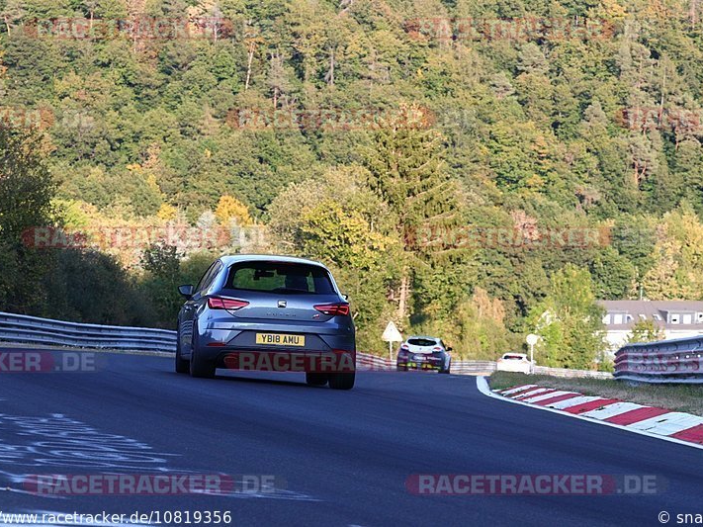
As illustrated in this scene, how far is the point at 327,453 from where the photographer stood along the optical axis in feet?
30.3

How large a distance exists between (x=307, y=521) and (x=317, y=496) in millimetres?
735

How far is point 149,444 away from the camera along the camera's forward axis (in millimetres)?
9218

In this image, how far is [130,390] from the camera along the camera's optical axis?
46.6 feet

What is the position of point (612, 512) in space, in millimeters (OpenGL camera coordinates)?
(1384, -1321, -7270)

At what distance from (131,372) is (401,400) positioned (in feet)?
15.0

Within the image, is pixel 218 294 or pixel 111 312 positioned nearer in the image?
pixel 218 294

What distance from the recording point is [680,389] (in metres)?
19.2

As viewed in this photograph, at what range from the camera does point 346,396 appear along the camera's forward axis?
1498 cm

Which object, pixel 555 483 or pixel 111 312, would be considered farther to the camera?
pixel 111 312

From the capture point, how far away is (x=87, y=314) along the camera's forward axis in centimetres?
6575

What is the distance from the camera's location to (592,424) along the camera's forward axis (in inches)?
503

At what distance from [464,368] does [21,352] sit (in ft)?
171

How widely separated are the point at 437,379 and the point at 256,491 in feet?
58.1

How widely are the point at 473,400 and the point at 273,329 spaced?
2455 millimetres

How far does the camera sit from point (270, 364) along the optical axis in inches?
630

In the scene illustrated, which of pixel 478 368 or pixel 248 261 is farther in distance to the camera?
pixel 478 368

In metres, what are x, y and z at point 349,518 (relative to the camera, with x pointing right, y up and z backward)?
(-0.01, -1.24, -6.69)

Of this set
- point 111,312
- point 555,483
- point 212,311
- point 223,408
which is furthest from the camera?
point 111,312

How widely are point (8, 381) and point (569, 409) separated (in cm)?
604

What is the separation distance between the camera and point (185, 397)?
13.4 meters

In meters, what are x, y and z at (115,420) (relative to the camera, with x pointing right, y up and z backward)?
(-1.86, -1.23, -10.76)

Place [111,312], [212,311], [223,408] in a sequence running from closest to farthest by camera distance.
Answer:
[223,408], [212,311], [111,312]
